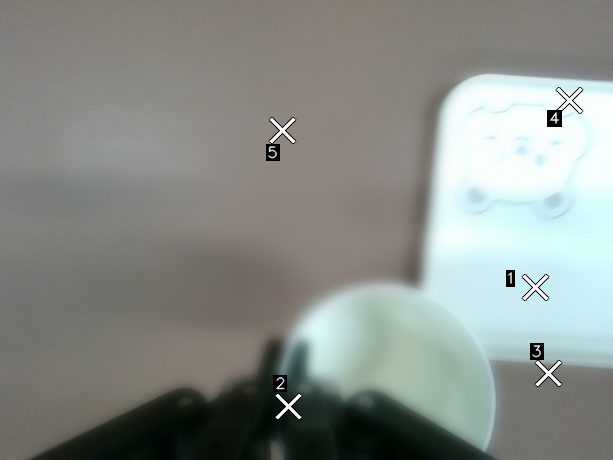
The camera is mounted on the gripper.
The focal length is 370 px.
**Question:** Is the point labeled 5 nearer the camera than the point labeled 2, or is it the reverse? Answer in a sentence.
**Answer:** The point labeled 2 is closer.

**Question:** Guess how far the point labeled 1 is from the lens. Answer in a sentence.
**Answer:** I'd estimate 301 mm.

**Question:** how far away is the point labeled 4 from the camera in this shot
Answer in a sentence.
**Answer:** It's roughly 280 mm from the lens.

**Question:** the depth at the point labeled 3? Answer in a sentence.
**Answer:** It's 315 mm away.

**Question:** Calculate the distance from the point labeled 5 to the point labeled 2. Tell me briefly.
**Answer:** About 221 mm, straight-line.

